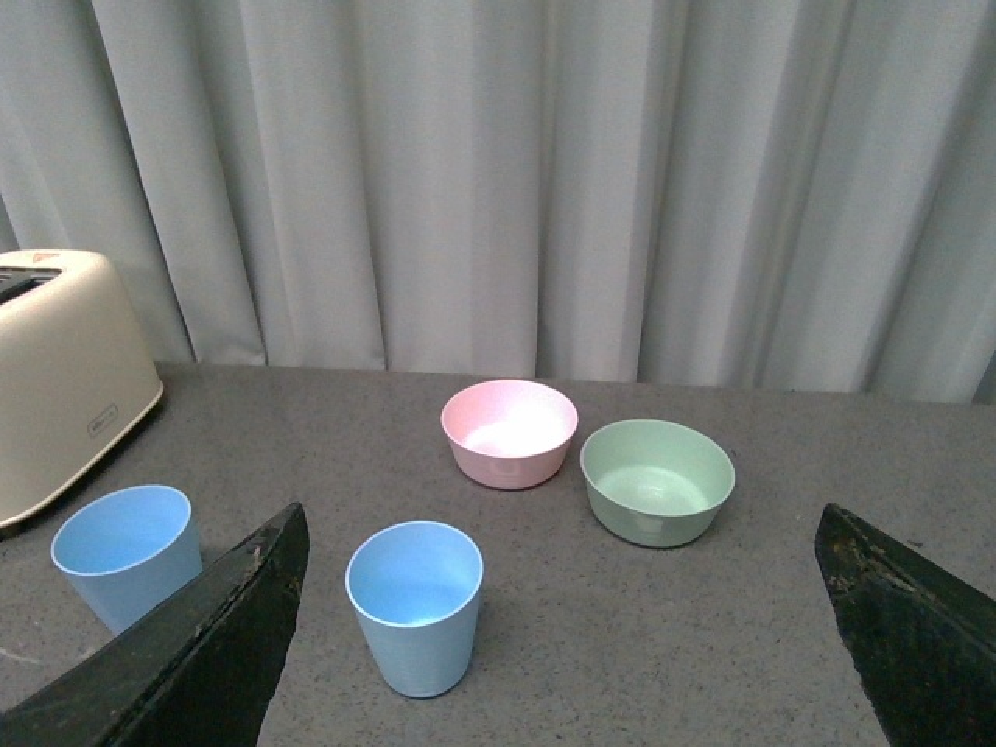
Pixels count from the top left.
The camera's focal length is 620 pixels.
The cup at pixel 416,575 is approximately 7 centimetres in width.
